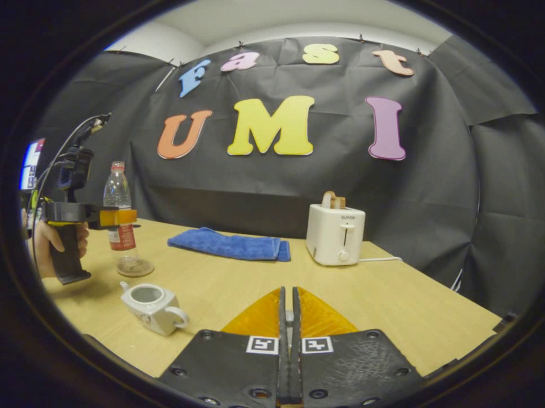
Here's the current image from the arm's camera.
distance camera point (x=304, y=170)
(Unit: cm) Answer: 68.8 centimeters.
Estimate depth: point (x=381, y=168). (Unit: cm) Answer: 60.5 centimeters.
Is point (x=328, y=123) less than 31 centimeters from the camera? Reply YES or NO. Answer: NO.
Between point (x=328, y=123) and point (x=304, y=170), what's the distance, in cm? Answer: 24.0 centimeters.
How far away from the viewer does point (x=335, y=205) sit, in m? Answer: 0.521 meters.
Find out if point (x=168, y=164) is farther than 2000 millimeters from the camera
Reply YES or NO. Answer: NO.
